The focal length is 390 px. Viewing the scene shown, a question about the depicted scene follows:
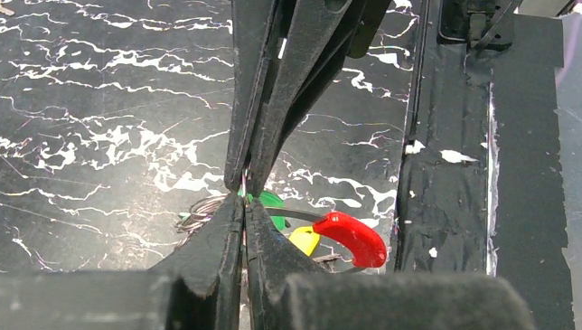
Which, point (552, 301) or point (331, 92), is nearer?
point (552, 301)

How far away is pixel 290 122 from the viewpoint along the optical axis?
0.536 ft

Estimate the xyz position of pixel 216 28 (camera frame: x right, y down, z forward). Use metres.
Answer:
(-0.086, -0.158, 0.441)

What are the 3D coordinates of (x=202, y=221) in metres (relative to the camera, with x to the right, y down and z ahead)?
(-0.078, 0.050, 0.339)

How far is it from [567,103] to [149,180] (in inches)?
15.35

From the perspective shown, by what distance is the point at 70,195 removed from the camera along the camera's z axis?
1.157 feet

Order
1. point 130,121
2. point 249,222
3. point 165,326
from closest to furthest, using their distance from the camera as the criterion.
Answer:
point 165,326
point 249,222
point 130,121

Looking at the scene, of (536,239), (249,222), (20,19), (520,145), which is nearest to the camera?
(249,222)

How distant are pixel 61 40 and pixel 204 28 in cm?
18.0

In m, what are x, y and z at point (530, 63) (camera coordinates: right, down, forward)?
(0.230, -0.098, 0.398)

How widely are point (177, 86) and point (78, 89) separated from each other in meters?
0.116

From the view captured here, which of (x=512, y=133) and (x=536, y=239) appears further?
(x=512, y=133)

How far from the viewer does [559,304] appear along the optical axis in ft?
0.992

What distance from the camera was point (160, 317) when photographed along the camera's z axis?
0.100 feet

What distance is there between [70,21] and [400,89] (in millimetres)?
403

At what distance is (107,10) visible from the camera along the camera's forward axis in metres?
0.464

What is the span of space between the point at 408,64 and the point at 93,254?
350 millimetres

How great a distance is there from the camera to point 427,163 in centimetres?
35.9

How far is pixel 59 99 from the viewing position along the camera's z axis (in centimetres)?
40.5

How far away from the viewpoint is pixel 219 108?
391mm

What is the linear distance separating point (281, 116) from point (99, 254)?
267 millimetres

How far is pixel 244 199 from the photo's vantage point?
0.448 ft

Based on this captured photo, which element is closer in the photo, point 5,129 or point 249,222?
point 249,222
